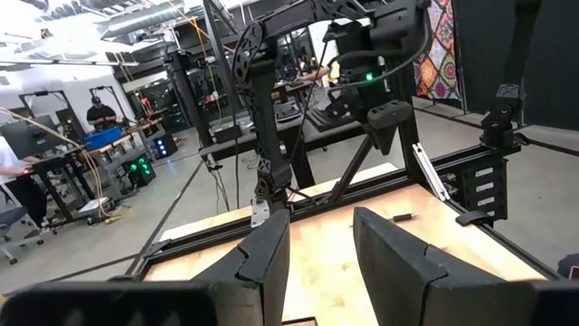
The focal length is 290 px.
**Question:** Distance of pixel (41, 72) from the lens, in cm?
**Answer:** ~441.5cm

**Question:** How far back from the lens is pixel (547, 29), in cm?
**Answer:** ~229.5cm

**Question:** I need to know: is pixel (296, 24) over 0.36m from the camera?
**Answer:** Yes

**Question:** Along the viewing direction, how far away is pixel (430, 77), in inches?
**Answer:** ~145.6in

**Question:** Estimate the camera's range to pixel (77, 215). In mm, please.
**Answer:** ~3778mm

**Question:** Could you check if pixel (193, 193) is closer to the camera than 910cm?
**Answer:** Yes

